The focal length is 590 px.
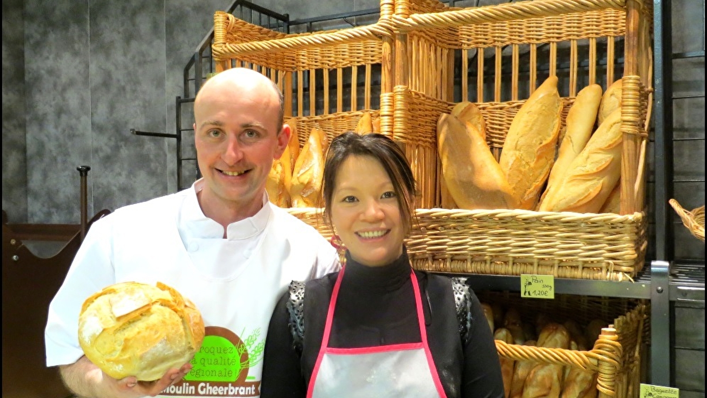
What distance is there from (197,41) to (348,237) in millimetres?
2142

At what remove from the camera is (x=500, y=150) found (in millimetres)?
2004

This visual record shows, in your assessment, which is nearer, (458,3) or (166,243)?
(166,243)

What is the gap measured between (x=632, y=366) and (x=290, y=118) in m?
1.44

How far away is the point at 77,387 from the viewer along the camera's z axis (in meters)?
1.18

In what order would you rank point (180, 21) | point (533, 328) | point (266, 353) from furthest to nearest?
point (180, 21) → point (533, 328) → point (266, 353)

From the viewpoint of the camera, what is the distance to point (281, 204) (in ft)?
6.51

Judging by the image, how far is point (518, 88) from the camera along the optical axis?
2127mm

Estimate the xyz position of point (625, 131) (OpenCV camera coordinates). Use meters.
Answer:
(0.66, -0.16, 1.45)

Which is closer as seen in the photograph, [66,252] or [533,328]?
[533,328]

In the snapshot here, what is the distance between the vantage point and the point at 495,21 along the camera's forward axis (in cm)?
158

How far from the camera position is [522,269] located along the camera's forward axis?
1.53 meters

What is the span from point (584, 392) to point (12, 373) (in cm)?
256

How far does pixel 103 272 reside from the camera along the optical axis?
4.16 feet

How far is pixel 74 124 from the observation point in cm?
338

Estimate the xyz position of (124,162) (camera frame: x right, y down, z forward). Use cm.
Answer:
(-124, -19, 321)

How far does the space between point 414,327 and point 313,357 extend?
0.20 m

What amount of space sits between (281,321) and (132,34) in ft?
8.16

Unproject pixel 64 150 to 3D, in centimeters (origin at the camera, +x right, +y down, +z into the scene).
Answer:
(-167, -28, 343)

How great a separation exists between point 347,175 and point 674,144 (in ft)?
4.36

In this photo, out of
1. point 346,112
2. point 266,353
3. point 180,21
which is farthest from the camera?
point 180,21

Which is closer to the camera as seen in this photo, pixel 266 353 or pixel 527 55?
pixel 266 353

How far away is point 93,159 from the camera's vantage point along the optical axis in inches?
130
